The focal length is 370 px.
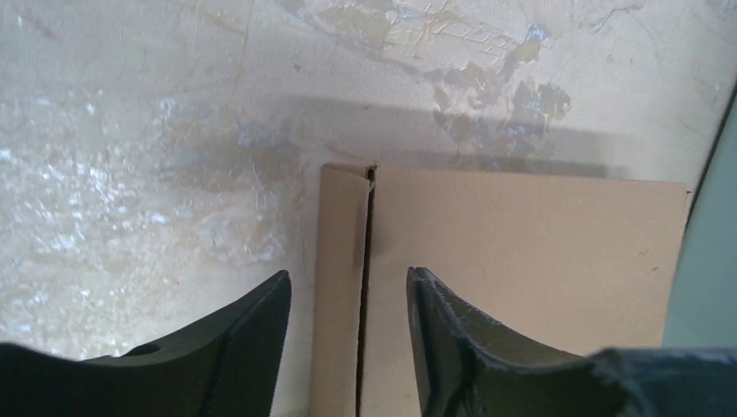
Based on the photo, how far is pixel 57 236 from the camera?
0.534 ft

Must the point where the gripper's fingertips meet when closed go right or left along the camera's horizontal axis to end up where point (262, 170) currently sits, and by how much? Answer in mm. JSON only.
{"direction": "left", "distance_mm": 51}

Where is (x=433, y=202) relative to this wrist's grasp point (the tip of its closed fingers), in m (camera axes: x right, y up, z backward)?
(0.035, 0.028, -0.025)

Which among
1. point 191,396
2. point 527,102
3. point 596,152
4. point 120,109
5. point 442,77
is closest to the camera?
point 191,396

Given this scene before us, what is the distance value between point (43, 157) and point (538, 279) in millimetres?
249

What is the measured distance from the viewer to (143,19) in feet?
0.531

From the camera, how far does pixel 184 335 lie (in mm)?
83

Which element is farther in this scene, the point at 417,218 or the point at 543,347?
the point at 417,218

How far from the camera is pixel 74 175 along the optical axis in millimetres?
161

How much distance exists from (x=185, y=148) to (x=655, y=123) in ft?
1.277

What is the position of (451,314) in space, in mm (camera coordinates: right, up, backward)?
(20, -27, -97)

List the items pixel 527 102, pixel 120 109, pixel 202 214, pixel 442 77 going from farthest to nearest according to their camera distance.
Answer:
pixel 527 102, pixel 442 77, pixel 202 214, pixel 120 109

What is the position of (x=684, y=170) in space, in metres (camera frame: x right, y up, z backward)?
(0.315, 0.042, -0.375)

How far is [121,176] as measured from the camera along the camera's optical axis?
0.169m

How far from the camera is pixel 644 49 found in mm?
314

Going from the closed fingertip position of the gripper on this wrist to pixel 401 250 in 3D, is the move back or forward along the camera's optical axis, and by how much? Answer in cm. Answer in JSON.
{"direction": "forward", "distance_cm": 2.1}

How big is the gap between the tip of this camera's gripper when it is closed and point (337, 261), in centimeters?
3.8

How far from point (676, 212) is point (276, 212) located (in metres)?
0.274

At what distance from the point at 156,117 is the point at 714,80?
490 mm

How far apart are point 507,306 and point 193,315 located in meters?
0.169

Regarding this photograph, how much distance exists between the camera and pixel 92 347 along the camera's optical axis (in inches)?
6.94

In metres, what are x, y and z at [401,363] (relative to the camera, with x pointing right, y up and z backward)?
(0.013, -0.073, -0.179)

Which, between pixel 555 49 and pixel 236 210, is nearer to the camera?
pixel 236 210

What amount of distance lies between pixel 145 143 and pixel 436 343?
0.510 ft

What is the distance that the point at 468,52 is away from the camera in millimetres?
238

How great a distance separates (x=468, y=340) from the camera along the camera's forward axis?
0.256 feet
